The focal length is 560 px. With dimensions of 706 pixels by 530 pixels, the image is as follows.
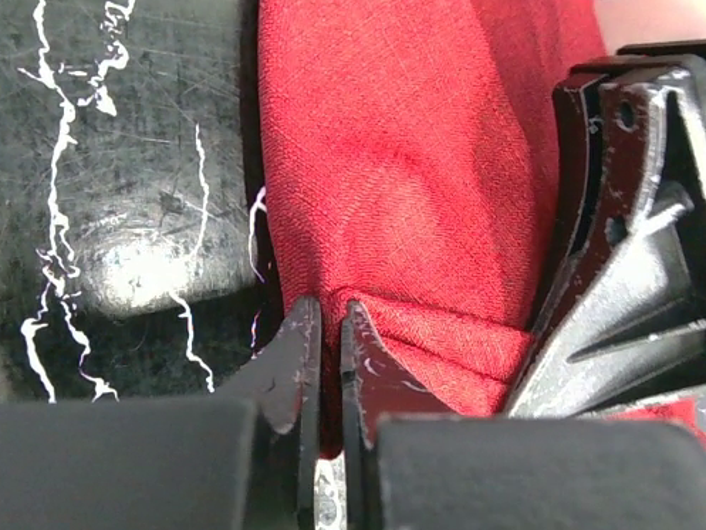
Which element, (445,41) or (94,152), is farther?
(445,41)

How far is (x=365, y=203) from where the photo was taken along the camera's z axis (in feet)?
0.513

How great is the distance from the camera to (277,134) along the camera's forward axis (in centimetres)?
14.6

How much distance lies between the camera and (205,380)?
0.149 metres

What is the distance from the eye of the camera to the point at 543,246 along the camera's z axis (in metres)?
0.197

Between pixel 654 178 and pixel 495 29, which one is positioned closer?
pixel 654 178

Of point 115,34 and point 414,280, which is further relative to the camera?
point 414,280

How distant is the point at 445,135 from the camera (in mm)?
178

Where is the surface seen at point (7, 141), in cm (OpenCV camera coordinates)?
(-7.8, -2.8, 12.1)

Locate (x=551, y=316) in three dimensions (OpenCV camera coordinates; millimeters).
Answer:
(63, 16, 178)

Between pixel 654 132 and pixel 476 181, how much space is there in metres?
0.056

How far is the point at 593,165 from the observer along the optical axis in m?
0.176

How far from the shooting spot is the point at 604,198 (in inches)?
6.54

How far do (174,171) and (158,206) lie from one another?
1.0 centimetres

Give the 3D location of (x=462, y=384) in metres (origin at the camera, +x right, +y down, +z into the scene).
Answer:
(0.033, 0.036, 0.171)

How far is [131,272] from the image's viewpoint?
13.7 centimetres

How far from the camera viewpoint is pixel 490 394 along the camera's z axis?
0.174 meters

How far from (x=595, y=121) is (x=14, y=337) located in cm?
17.2

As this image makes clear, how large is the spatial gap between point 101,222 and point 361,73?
0.083 metres

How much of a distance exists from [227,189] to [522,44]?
0.129 m

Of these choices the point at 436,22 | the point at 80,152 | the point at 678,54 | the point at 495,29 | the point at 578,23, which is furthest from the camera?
the point at 578,23

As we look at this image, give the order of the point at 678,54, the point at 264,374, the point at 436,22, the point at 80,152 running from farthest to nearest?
the point at 436,22 > the point at 678,54 > the point at 80,152 > the point at 264,374

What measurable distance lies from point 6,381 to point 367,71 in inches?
4.85
